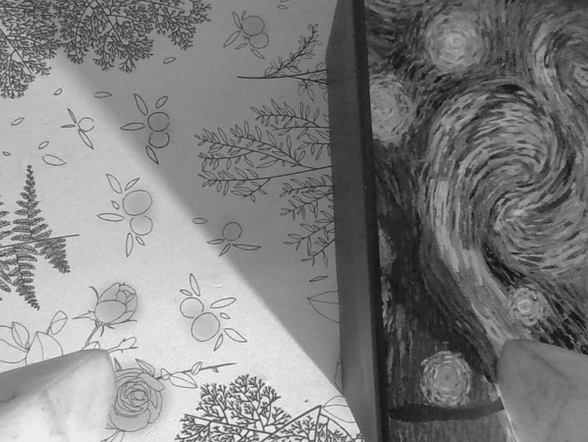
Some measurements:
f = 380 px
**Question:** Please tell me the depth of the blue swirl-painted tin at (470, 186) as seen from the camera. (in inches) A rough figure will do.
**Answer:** 4in

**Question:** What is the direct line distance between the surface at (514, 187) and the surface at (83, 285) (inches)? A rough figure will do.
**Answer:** 6in

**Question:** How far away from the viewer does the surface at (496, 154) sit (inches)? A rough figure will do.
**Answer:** 4in

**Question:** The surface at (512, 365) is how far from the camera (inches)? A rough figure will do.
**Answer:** 3in

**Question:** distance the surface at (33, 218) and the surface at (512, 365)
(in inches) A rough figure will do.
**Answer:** 7in

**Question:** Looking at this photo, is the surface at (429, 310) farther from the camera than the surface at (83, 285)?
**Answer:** no

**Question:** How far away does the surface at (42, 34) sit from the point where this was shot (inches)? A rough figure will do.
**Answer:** 7in

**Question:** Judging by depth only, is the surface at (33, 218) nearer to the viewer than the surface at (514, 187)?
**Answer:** no

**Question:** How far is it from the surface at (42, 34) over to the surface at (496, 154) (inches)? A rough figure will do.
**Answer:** 8in

